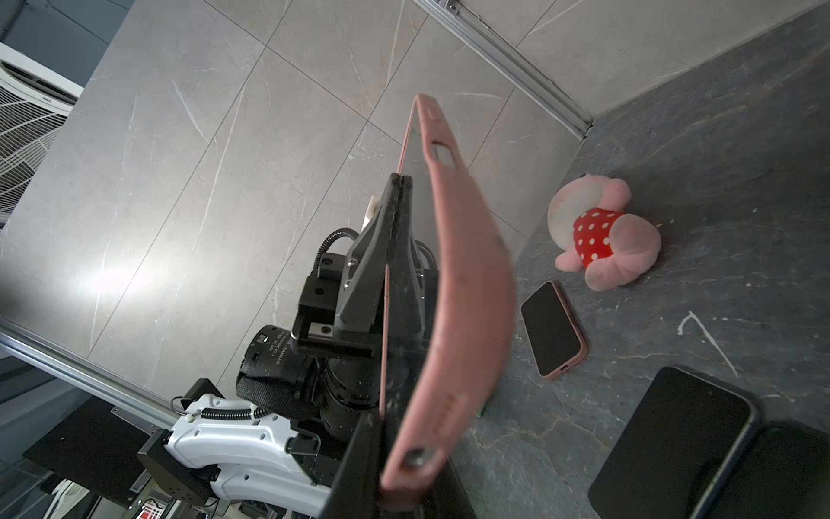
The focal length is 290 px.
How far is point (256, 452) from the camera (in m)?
0.289
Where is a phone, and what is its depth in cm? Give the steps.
Pixel: (554, 336)
Endpoints: (529, 340), (574, 319)
Size in the image = √((574 − 529)² + (340 − 319)²) = 50 px
Physical size ≈ 7.3 cm
Distance from the camera = focal length × physical size / size in the image = 290 × 7.3 / 50 = 42.3 cm
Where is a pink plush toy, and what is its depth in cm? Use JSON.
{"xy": [609, 242], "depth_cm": 33.2}
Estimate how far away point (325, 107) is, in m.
0.631
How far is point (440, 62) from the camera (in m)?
0.657
